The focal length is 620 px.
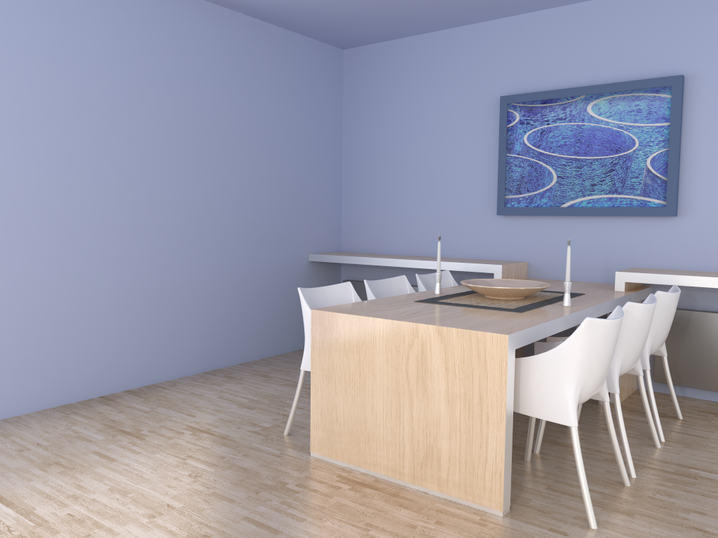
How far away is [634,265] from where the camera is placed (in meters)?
4.27

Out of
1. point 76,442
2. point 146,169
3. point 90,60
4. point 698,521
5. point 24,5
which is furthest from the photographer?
point 146,169

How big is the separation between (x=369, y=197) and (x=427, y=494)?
3.41 meters

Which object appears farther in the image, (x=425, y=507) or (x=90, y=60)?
(x=90, y=60)

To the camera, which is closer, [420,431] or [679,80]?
[420,431]

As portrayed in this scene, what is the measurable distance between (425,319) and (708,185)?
96.0 inches

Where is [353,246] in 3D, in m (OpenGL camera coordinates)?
(-0.05, 0.21, -5.75)

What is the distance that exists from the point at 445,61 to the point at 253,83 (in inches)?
61.6

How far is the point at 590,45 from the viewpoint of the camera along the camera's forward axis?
437 centimetres

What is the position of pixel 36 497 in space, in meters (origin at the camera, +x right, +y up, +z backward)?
(-1.32, -0.94, -2.54)

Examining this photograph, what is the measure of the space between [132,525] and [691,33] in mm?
4211

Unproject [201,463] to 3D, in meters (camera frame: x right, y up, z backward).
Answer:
(-0.74, -0.91, -2.91)

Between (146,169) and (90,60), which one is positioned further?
(146,169)

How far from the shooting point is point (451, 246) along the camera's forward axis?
202 inches

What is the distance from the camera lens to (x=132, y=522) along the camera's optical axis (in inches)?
92.1

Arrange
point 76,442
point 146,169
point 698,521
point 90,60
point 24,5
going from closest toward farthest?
point 698,521
point 76,442
point 24,5
point 90,60
point 146,169

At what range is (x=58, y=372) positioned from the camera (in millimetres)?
3750

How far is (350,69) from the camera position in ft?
18.6

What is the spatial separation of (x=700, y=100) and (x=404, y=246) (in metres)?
2.46

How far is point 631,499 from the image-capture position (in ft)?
8.50

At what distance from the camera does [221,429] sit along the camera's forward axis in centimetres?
338

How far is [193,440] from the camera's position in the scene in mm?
3215

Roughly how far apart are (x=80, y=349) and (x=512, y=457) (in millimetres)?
2642
